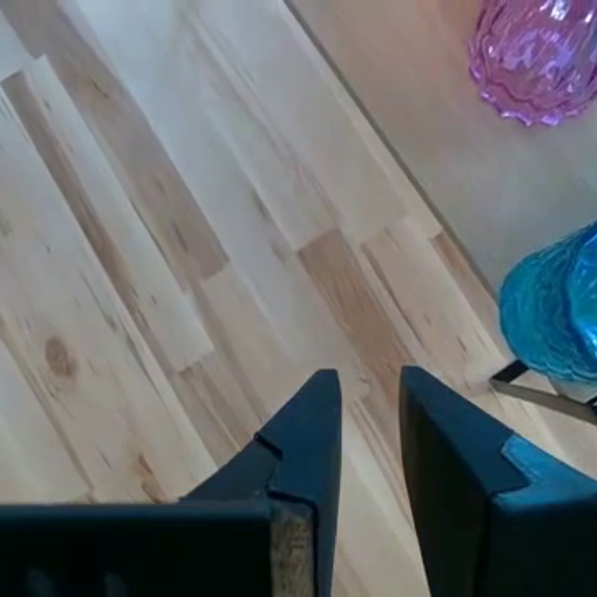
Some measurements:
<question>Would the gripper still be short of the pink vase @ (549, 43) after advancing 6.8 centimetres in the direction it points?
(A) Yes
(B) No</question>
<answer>(A)</answer>
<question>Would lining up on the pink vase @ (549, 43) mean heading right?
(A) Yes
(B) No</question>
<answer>(A)</answer>
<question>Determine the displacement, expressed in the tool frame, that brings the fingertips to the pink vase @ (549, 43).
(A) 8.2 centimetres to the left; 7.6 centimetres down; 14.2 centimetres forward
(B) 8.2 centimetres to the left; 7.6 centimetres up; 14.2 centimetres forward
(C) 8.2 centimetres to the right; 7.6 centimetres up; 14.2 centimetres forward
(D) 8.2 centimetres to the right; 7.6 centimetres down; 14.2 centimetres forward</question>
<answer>(C)</answer>
